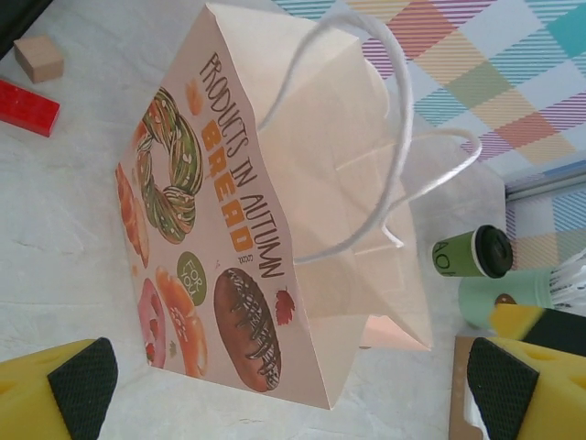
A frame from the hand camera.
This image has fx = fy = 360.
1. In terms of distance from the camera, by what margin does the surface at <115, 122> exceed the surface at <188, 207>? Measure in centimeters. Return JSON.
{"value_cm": 15.9}
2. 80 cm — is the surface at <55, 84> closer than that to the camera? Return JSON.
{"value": true}
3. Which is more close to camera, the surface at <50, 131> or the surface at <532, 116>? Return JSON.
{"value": "surface at <50, 131>"}
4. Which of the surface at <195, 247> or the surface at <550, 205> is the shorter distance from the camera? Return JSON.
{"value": "surface at <195, 247>"}
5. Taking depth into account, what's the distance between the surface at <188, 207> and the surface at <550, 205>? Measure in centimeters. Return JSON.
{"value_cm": 94.7}
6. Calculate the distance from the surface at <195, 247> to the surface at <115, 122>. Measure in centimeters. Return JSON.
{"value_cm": 24.4}
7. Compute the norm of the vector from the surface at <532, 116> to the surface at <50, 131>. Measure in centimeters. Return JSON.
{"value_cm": 81.5}
